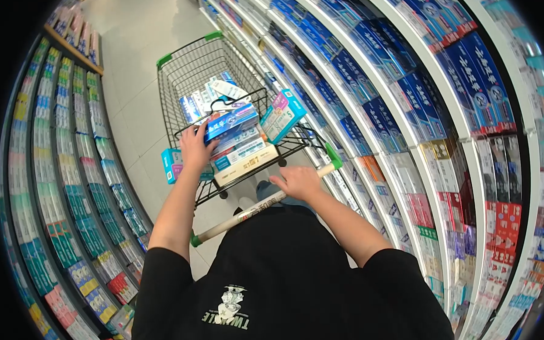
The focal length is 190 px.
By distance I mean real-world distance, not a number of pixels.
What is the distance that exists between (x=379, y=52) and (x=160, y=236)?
2.464 ft

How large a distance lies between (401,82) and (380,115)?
198 millimetres

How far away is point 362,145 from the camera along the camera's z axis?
840mm

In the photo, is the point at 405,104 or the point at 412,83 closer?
the point at 412,83

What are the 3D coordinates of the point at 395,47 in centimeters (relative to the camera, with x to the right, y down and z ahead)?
(41.4, -44.1, 43.6)

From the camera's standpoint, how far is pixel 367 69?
0.501 m

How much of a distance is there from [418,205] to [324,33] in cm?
85.5

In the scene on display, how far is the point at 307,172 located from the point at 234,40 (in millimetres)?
1441

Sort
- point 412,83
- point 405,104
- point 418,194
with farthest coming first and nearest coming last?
point 418,194
point 405,104
point 412,83

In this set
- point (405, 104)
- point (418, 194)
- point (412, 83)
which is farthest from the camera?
point (418, 194)

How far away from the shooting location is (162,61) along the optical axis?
69.8cm

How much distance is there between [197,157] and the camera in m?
0.491

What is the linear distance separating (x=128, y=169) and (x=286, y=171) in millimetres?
1710

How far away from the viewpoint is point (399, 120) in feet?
1.659

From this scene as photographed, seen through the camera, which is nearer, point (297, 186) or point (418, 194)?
point (297, 186)

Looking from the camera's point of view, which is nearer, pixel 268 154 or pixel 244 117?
pixel 244 117

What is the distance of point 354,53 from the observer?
50.1 cm

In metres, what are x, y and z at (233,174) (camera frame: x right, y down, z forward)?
(-0.132, 0.014, 0.624)

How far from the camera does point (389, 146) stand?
65.9cm

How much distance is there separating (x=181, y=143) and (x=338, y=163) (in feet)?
1.609

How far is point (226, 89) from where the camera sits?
0.955 metres

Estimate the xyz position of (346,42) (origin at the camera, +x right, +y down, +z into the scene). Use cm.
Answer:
(24.4, -44.7, 49.7)

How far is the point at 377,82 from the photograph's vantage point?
499 mm
